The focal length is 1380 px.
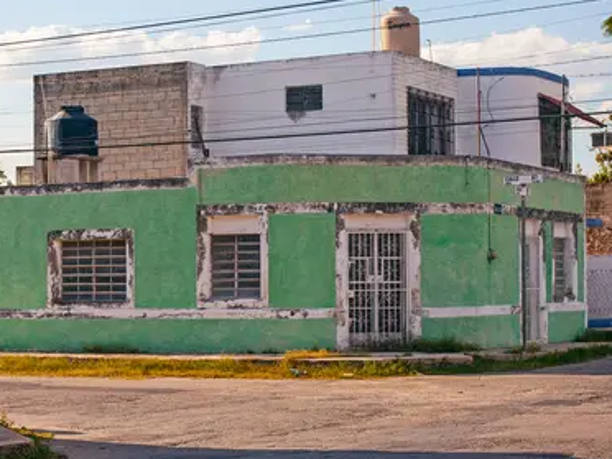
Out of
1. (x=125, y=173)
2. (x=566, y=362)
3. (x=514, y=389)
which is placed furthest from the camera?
(x=125, y=173)

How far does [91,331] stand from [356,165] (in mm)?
6558

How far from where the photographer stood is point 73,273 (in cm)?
2884

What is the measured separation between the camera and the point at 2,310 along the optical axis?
2930 centimetres

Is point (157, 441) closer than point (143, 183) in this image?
Yes

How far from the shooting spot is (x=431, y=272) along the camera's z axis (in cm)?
2664

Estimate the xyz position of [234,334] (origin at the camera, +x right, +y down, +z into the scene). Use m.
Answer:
(-1.39, 2.04, 26.75)

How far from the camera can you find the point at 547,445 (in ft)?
44.0

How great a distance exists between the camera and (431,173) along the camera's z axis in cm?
2685

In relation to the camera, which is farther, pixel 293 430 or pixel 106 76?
pixel 106 76

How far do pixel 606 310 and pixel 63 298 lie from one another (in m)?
15.3

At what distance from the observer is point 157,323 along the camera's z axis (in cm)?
2751

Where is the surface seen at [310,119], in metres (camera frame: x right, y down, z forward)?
(0.12, -3.20, 39.94)

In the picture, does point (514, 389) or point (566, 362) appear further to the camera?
point (566, 362)

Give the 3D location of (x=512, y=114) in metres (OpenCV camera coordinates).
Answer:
(6.28, -3.50, 42.02)

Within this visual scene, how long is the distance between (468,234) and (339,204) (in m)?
2.71

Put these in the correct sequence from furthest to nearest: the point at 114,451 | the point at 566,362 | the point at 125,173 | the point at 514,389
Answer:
the point at 125,173
the point at 566,362
the point at 514,389
the point at 114,451

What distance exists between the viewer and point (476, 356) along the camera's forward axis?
2545 centimetres

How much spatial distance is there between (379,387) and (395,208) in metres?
5.82

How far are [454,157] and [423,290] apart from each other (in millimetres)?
2701

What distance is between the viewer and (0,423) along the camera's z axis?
1550 cm

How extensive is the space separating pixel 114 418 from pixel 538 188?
15.0 m

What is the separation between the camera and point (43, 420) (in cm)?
1715
